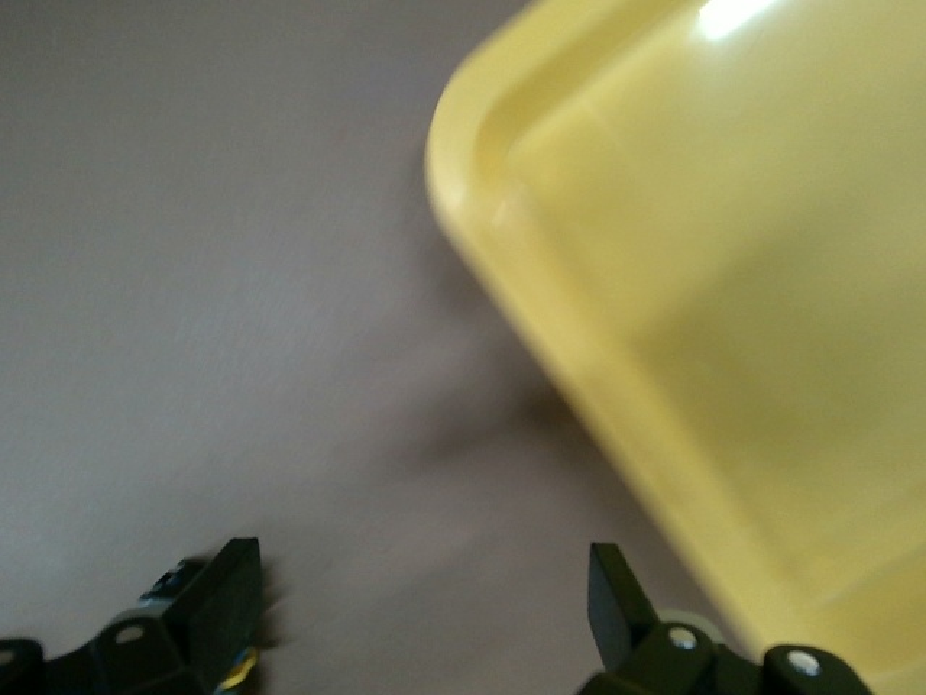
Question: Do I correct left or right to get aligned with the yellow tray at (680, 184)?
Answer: right

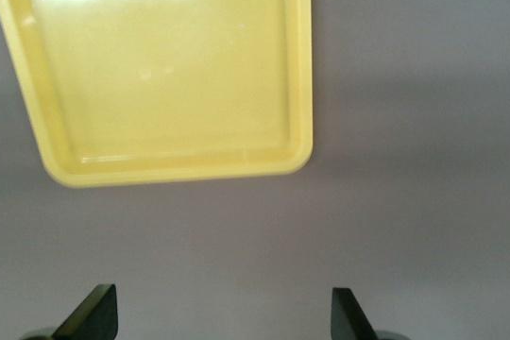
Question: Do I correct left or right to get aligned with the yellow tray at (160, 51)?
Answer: left

